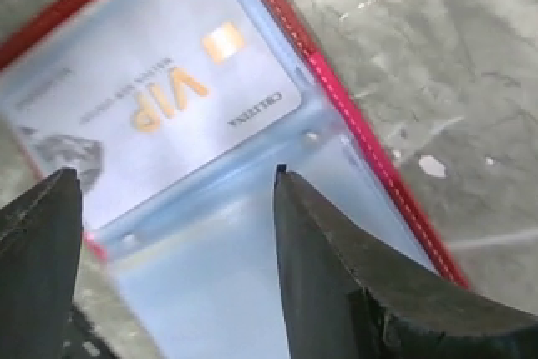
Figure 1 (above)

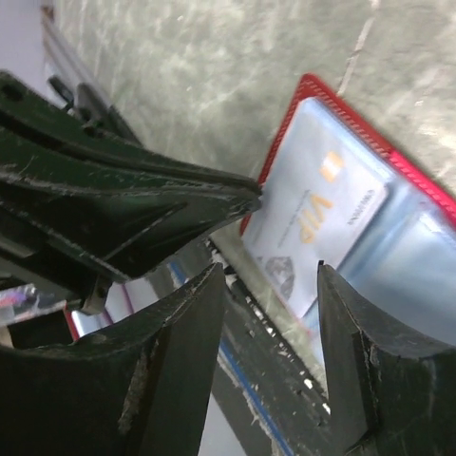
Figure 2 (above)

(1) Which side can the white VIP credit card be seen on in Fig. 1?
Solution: left
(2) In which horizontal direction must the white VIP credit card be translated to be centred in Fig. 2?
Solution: left
